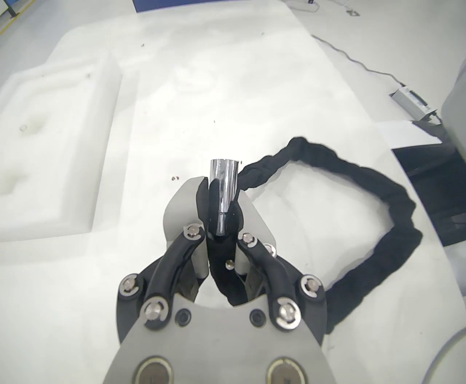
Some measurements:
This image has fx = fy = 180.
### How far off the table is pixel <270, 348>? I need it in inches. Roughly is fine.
5

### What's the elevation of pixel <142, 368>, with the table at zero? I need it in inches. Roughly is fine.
5

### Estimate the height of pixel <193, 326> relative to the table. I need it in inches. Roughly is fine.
5

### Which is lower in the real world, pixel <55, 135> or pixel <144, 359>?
pixel <55, 135>

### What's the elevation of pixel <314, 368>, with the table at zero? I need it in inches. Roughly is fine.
5

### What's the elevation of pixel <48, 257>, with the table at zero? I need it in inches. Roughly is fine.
0

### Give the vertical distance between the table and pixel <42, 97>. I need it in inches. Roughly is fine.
1

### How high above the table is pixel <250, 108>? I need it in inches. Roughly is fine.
0

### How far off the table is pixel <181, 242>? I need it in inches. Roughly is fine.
4

